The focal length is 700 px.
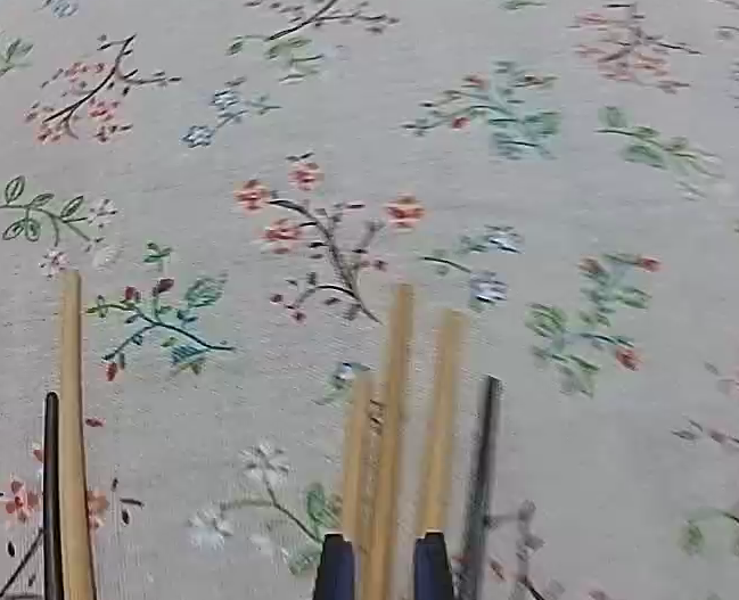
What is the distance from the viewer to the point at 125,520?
0.156 m

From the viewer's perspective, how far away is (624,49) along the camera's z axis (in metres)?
0.249

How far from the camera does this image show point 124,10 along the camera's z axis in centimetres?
25.4

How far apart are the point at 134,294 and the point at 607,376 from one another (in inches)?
5.15

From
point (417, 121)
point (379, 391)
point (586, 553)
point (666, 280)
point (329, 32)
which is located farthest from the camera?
point (329, 32)

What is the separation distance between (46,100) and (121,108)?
3.2cm

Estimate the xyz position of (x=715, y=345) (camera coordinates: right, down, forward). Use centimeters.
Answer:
(9.9, 1.1, 18.4)

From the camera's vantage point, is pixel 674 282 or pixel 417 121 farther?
pixel 417 121

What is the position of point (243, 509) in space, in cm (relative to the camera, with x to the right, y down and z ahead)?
(-3.0, 4.9, 15.9)

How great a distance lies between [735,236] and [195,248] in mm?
167

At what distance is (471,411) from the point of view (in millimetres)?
173

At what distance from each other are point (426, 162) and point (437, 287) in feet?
0.150

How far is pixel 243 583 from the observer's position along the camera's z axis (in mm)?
149

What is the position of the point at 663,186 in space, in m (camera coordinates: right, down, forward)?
(0.095, -0.039, 0.214)

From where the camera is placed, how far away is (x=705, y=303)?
0.628ft

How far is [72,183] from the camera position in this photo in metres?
0.209

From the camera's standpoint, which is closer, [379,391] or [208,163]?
[379,391]

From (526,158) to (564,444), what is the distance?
0.095 meters

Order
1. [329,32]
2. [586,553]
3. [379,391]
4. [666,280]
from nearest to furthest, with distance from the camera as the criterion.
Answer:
1. [586,553]
2. [379,391]
3. [666,280]
4. [329,32]

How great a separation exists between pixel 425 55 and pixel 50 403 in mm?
169

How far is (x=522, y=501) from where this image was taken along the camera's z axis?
0.527 feet

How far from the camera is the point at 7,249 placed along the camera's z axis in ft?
0.643

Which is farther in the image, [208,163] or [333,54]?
[333,54]
